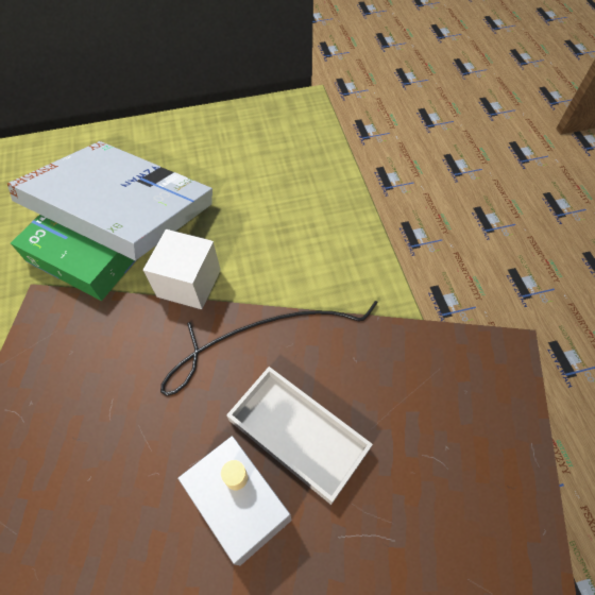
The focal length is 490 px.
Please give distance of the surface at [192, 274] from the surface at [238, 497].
About 0.17 m.
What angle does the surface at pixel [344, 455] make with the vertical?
About 90 degrees.
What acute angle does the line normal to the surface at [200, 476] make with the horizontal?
About 90 degrees.
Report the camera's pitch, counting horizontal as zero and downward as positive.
About 60 degrees.
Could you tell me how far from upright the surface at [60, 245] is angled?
About 90 degrees.
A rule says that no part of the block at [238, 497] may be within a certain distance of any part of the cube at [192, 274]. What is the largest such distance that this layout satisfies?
About 0.12 m.
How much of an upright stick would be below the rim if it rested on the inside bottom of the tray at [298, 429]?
About 0.01 m.
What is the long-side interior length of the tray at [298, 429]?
About 0.09 m.
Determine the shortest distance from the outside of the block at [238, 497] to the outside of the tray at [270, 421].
About 0.01 m.
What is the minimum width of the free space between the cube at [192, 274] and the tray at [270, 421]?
About 0.08 m.
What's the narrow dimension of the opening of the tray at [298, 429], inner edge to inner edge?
About 0.04 m.
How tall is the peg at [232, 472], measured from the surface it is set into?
About 0.02 m.
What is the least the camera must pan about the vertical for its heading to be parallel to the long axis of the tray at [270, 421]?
About 51 degrees.
